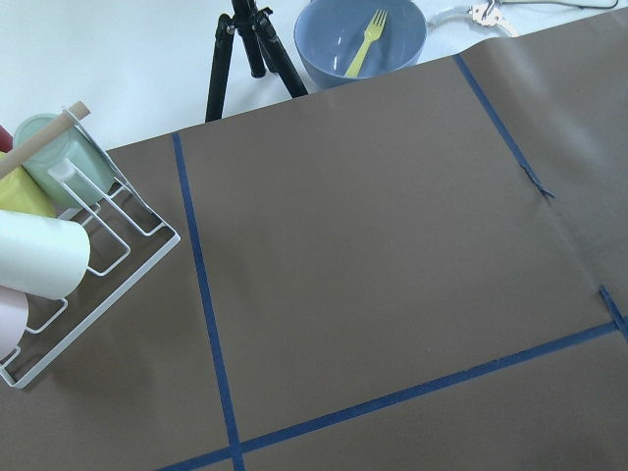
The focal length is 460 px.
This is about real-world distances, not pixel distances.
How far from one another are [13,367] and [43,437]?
0.084 m

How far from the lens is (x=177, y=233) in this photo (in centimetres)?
53.6

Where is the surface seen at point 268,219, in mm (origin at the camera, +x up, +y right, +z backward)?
(22, -54, -536)

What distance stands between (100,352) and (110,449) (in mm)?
97

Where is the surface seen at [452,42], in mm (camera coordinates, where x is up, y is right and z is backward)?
(332, 235, -775)

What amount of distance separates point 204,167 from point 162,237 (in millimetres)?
107

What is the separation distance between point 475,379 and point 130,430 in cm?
33.9

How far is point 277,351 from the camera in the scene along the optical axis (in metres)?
0.467

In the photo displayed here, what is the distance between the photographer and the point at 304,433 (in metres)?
0.431

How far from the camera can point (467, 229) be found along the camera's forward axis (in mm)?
513

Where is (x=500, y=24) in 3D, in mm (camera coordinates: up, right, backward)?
(368, 320, -782)

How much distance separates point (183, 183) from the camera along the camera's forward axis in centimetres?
56.7

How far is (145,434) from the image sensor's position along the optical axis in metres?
0.440

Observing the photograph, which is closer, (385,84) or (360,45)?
(385,84)

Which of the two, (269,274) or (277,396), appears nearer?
(277,396)

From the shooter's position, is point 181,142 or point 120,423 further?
point 181,142

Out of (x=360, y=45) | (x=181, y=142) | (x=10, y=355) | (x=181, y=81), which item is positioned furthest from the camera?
(x=181, y=81)

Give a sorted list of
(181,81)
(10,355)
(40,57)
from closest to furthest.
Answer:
(10,355) → (181,81) → (40,57)

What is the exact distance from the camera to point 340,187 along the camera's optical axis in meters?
0.549

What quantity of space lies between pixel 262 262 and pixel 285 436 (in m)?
0.182

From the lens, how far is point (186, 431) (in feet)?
1.440

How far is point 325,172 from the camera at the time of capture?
1.837 ft

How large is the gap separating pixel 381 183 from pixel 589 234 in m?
0.235
